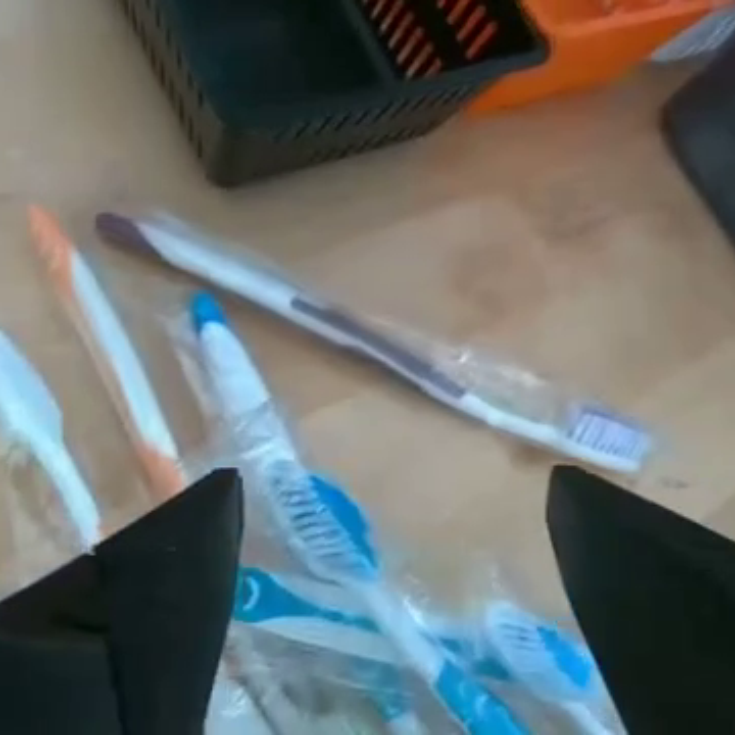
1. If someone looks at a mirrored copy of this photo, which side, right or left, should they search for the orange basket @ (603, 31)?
left
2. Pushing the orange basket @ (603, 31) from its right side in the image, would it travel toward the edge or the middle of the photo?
the middle
